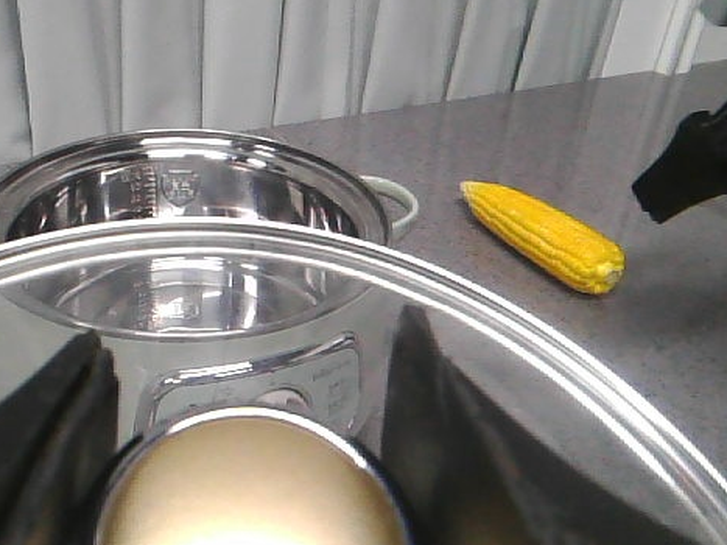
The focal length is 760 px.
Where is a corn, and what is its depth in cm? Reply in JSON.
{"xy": [542, 237], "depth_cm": 64.3}
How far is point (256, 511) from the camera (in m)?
0.093
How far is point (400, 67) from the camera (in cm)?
96.8
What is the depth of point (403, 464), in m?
0.113
